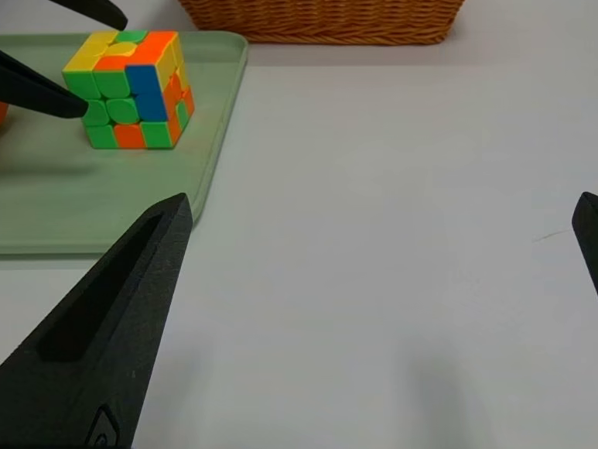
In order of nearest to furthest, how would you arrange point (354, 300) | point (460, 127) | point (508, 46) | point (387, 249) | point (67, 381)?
point (67, 381)
point (354, 300)
point (387, 249)
point (460, 127)
point (508, 46)

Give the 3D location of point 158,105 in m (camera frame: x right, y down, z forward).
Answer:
(-0.084, -0.072, 0.312)

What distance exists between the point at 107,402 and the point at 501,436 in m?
0.158

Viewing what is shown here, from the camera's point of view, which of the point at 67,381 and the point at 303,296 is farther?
the point at 303,296

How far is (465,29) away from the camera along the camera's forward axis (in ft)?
1.543

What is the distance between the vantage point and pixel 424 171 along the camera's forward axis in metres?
0.307

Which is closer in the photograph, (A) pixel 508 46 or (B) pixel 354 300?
(B) pixel 354 300

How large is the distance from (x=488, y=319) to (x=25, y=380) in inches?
7.77

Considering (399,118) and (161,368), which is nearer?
(161,368)

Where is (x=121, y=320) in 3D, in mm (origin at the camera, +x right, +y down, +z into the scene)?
(-28, 16, 83)

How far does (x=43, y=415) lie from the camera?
65 millimetres

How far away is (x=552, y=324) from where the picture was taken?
21.8cm

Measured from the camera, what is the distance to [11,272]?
26.2 centimetres

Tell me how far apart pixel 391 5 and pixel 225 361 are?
32.8cm

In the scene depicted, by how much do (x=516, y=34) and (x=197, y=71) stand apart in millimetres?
294

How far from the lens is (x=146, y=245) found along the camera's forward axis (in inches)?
4.05

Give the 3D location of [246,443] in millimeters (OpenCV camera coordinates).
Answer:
(-19, 82, 188)

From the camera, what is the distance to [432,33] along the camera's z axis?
0.433 m

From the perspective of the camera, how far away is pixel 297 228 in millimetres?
275

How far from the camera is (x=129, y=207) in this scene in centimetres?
29.2

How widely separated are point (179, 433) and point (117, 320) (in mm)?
129

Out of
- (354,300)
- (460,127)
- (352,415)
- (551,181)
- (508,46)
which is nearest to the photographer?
(352,415)

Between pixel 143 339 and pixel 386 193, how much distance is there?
219 mm
